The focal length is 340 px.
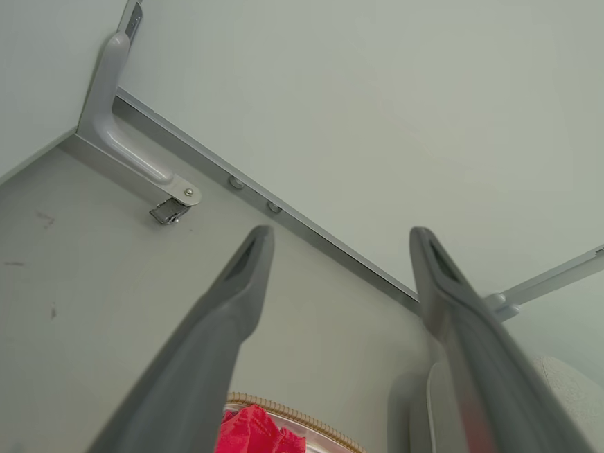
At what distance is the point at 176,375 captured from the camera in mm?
65

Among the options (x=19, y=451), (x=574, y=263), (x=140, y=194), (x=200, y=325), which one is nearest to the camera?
(x=200, y=325)

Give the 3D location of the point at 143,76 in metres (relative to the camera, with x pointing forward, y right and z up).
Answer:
(0.588, -0.270, 0.257)

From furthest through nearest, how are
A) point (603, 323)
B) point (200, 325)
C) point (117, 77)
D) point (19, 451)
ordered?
1. point (603, 323)
2. point (117, 77)
3. point (19, 451)
4. point (200, 325)

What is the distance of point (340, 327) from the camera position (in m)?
0.744

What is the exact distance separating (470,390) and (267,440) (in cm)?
39.3

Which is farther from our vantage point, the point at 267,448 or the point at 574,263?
the point at 574,263

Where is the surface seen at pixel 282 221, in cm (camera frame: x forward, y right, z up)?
(81.3, -4.6, 1.2)

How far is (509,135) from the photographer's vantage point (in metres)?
0.535

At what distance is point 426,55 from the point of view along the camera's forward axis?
479 mm

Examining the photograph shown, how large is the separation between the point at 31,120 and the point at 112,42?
0.432 ft

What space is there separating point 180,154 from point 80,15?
0.389 meters

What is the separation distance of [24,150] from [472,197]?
704mm

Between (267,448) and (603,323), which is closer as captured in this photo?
(267,448)

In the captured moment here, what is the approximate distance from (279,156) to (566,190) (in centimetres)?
54.8

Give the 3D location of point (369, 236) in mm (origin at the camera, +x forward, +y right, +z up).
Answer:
(749, 152, -22)

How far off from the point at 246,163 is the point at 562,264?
72.9 centimetres

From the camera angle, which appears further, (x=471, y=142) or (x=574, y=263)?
(x=574, y=263)

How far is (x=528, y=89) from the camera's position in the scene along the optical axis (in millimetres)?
479

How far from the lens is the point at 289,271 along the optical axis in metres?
0.740

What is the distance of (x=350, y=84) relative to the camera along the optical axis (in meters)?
0.531

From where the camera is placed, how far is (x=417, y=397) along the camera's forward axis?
0.652 meters

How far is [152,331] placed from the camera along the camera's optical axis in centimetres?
51.5
